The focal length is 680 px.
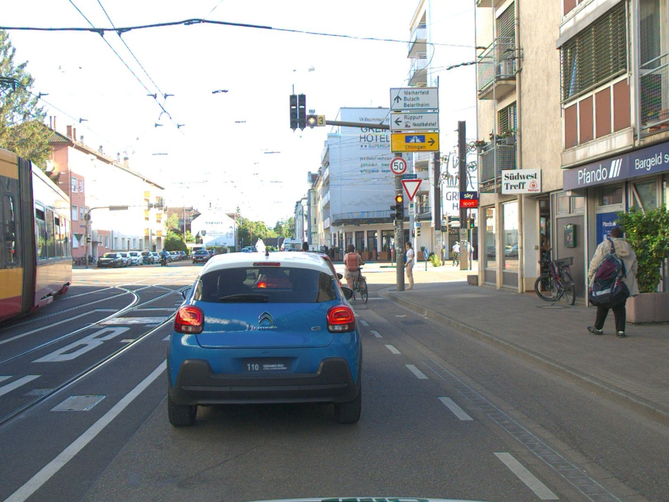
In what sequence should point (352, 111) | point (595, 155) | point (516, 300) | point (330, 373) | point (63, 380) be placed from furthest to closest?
1. point (352, 111)
2. point (516, 300)
3. point (595, 155)
4. point (63, 380)
5. point (330, 373)

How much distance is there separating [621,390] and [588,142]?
7906 millimetres

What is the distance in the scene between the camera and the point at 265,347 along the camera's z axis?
5480 millimetres

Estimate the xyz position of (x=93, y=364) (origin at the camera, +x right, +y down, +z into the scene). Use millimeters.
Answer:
(-3242, 1460, 9131)

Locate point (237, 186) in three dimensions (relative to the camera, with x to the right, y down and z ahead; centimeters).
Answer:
(-629, -398, 4374)

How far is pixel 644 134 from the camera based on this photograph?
1138cm

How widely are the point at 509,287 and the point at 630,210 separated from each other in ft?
28.4

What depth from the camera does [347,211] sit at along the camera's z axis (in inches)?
2912

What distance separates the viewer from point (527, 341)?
10080 millimetres

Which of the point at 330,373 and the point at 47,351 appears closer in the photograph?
the point at 330,373

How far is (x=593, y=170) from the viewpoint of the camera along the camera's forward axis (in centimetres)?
1357

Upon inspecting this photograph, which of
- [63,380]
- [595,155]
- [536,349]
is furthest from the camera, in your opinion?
[595,155]

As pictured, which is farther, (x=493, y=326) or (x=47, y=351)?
(x=493, y=326)

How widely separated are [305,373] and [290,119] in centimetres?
1832

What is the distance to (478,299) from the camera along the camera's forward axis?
17259 millimetres

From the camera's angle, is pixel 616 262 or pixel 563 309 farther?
pixel 563 309

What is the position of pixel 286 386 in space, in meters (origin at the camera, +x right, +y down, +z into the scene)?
(-0.39, 1.05, 5.50)

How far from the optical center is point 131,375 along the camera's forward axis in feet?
27.4

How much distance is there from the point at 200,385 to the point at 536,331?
7240mm

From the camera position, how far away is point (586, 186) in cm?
1466

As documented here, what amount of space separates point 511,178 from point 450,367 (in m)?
9.89

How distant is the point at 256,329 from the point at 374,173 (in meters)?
69.5

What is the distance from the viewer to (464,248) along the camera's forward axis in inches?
1533
